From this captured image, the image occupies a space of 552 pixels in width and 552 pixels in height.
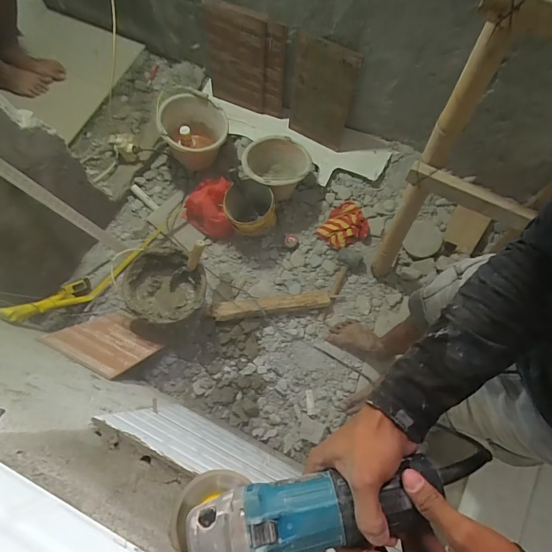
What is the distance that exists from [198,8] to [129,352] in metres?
1.142

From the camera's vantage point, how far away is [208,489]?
0.398 m

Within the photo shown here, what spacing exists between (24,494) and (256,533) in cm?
19.6

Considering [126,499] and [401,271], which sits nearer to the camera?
[126,499]

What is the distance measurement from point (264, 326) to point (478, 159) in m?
0.987

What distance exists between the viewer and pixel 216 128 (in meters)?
1.464

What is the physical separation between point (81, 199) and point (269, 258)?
681mm

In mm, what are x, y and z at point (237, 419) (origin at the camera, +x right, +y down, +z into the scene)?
(-128, 477, 1227)

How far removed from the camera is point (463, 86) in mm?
759

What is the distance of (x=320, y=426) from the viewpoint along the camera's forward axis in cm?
122.7

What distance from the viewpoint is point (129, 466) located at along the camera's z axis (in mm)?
524

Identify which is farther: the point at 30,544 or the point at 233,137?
the point at 233,137

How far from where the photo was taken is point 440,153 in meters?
0.891

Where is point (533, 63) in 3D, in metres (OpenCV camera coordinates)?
(0.689, -0.570, 0.987)

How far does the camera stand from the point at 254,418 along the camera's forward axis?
1233mm

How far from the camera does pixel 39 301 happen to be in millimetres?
1125

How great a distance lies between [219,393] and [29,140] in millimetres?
942

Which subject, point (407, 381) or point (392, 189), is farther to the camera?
point (392, 189)

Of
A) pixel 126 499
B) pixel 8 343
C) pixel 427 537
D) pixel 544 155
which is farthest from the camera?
pixel 544 155

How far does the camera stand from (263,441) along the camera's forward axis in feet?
3.948

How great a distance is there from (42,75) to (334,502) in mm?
1757

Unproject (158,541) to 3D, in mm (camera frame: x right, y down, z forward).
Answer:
(-121, 274, 381)

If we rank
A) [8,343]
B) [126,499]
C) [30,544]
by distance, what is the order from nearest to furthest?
[30,544], [126,499], [8,343]
